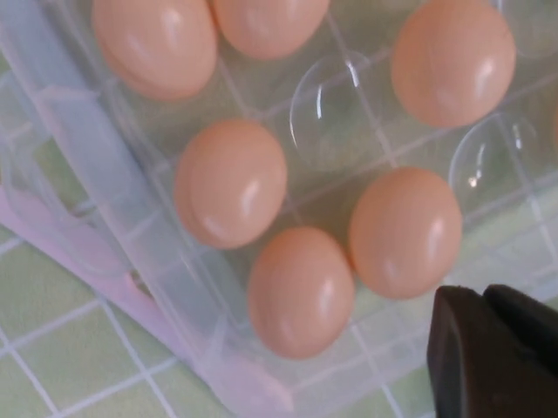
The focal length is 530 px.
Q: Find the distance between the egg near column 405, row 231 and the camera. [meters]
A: ~0.185 m
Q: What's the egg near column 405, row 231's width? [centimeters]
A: ~4.0 cm
